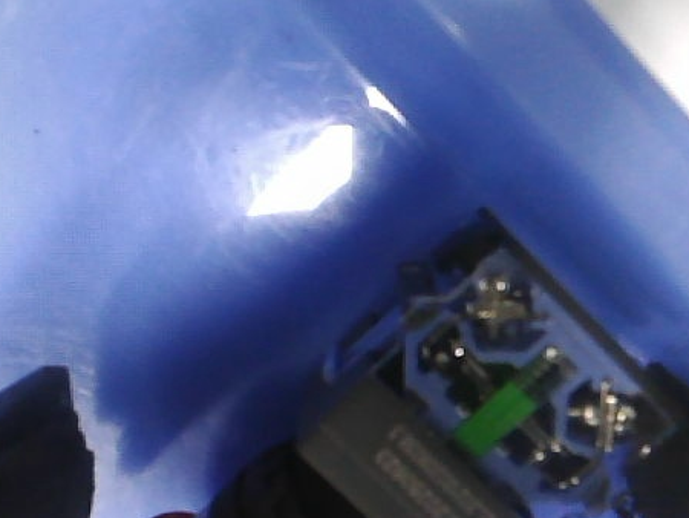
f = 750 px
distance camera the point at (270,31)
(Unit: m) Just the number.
0.115
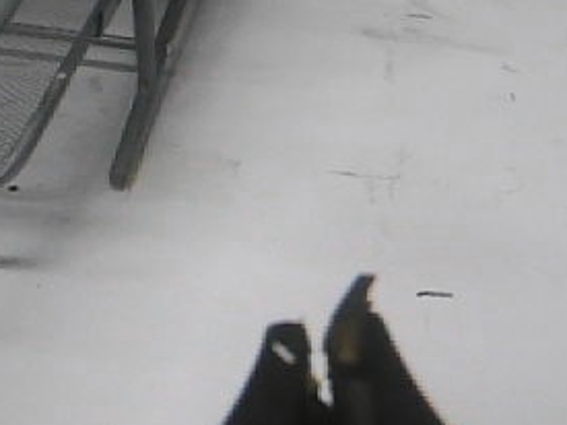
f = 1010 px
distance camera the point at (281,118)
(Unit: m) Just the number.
0.520
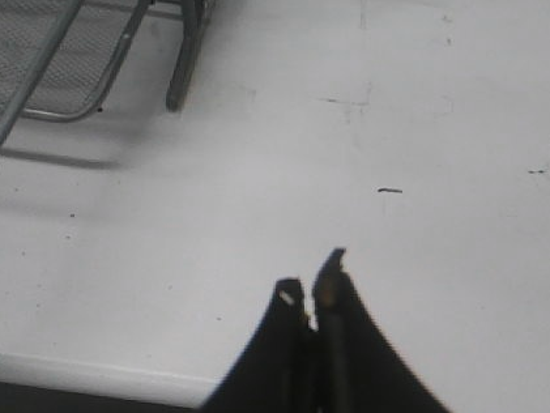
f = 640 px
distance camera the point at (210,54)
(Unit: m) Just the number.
0.466
